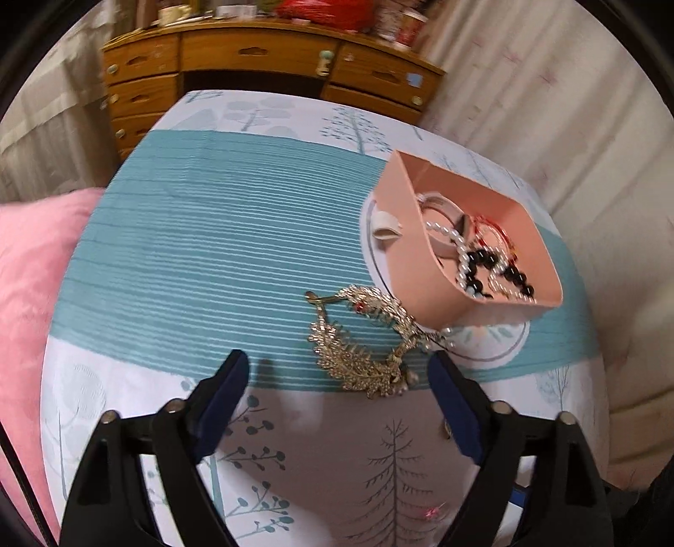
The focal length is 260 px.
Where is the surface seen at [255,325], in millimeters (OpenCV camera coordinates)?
(-46, 23, 143)

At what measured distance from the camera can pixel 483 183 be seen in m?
0.32

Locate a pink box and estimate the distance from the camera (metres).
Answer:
(417, 269), 0.153 metres

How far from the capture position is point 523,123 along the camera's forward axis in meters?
0.40

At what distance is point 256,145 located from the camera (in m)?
0.22

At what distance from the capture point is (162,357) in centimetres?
11.8

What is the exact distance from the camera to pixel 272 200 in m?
0.19

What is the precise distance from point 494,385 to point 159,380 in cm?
23.1

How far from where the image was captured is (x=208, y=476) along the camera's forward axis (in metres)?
0.10

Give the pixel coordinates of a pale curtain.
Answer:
[568,126]

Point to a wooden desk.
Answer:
(253, 54)

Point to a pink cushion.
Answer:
[29,273]

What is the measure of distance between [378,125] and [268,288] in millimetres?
285

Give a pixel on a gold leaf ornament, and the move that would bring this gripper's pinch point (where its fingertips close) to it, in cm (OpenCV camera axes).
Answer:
(362,341), offset (1.7, 0.0, 2.5)

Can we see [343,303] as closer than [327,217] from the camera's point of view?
Yes

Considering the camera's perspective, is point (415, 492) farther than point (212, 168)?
No

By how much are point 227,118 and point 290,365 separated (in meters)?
0.27

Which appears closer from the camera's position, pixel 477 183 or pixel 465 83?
pixel 477 183

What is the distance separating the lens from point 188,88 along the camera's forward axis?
582 mm

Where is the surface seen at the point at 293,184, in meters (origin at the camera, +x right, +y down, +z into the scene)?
(-0.035, -0.083, 0.203)

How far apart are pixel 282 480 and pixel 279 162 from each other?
0.24m

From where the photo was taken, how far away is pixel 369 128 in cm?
29.2
